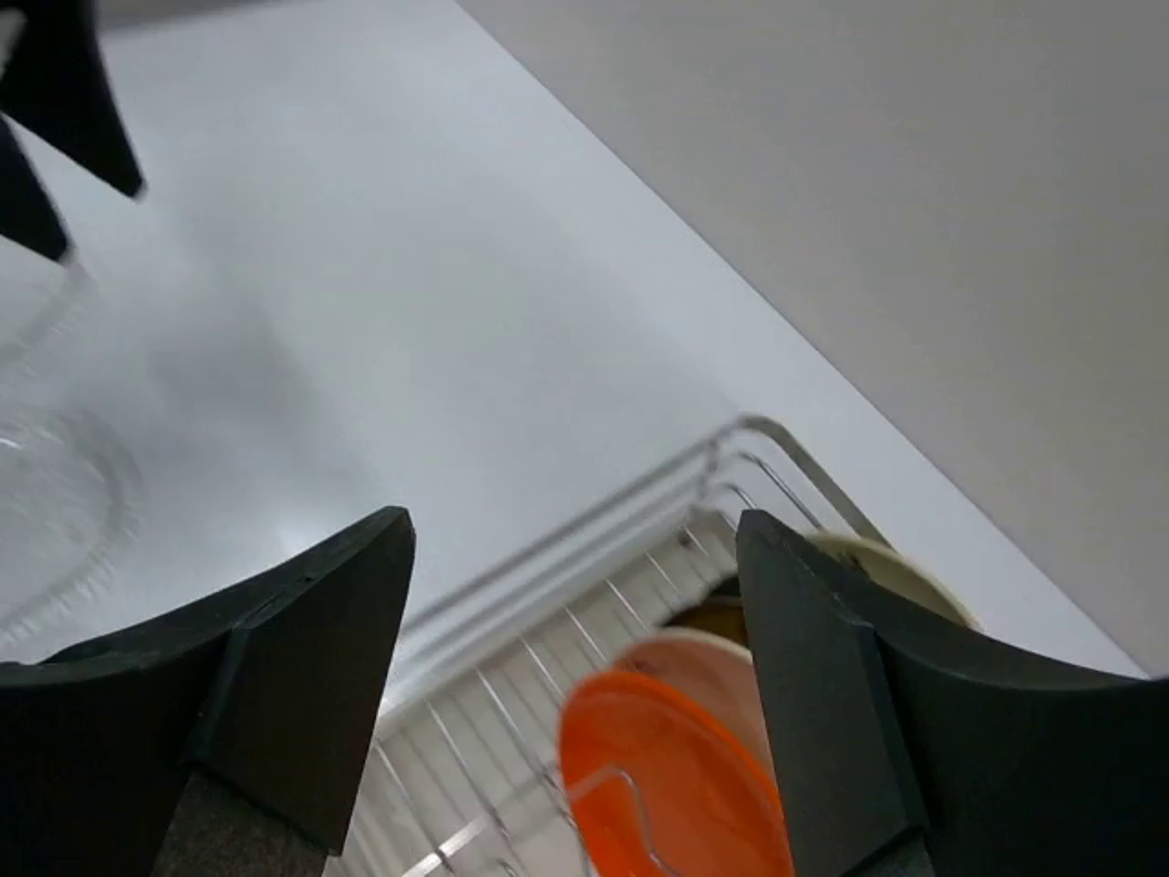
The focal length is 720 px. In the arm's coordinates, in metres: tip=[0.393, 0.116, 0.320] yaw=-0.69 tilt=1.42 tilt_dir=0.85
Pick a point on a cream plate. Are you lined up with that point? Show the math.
Cream plate: at (716, 664)
Spot straight below the gripper: (483, 736)
Error right in the picture ≈ 0.089 m
Error up in the picture ≈ 0.014 m
Picture right, in the arm's axes = (cos(yaw), sin(yaw)) = (cos(-0.69), sin(-0.69)) = (0.771, -0.637)
Picture up, in the arm's axes = (-sin(yaw), cos(yaw)) = (0.637, 0.771)
Move = error right × picture right + error up × picture up = 0.089 × (0.771, -0.637) + 0.014 × (0.637, 0.771) = (0.078, -0.046) m
Goal = tip + move = (0.393, 0.116) + (0.078, -0.046) = (0.471, 0.070) m
Distance to move = √(0.078² + (-0.046)²) = 0.091 m
Lined up (within 0.02 m)? 0.091 ≥ 0.02, so no
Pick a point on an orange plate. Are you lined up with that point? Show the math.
Orange plate: at (680, 792)
Spot straight below the gripper: (483, 736)
Error right in the picture ≈ 0.076 m
Error up in the picture ≈ -0.034 m
Picture right, in the arm's axes = (cos(yaw), sin(yaw)) = (cos(-0.69), sin(-0.69)) = (0.771, -0.637)
Picture up, in the arm's axes = (-sin(yaw), cos(yaw)) = (0.637, 0.771)
Move = error right × picture right + error up × picture up = 0.076 × (0.771, -0.637) + (-0.034) × (0.637, 0.771) = (0.037, -0.075) m
Goal = tip + move = (0.393, 0.116) + (0.037, -0.075) = (0.430, 0.041) m
Distance to move = √(0.037² + (-0.075)²) = 0.084 m
Lined up (within 0.02 m)? 0.084 ≥ 0.02, so no
